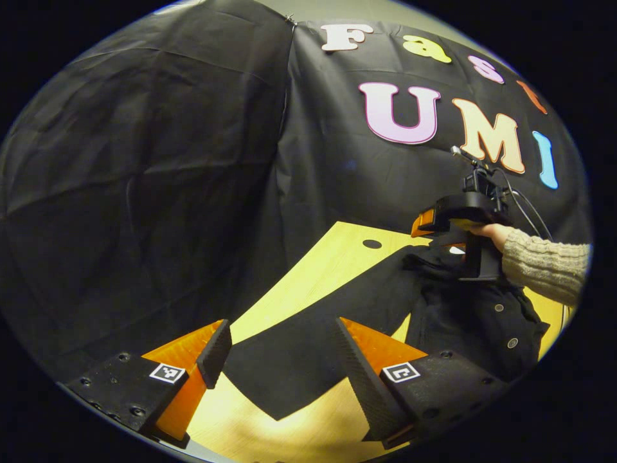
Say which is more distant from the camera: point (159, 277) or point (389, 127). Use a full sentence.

Checking point (159, 277) against point (389, 127), the farther from the camera turns out to be point (389, 127).

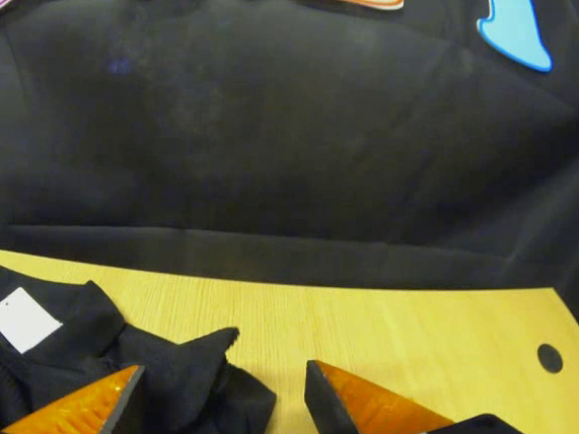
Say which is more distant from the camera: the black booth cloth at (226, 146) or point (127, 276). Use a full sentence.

Checking the black booth cloth at (226, 146) against point (127, 276), the farther from the camera turns out to be the black booth cloth at (226, 146).

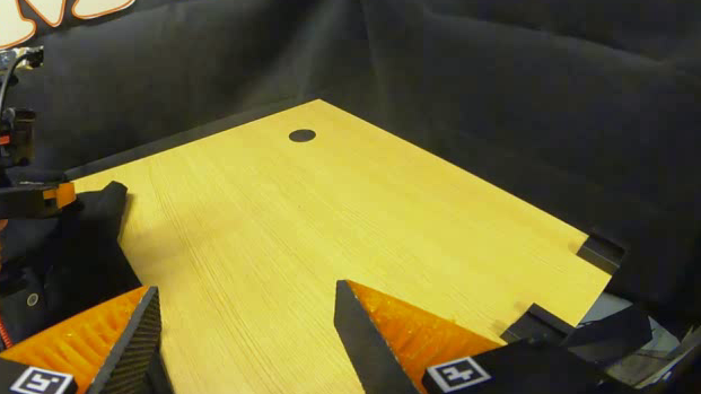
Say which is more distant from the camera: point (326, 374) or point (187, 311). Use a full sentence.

Checking point (326, 374) against point (187, 311), the farther from the camera turns out to be point (187, 311).

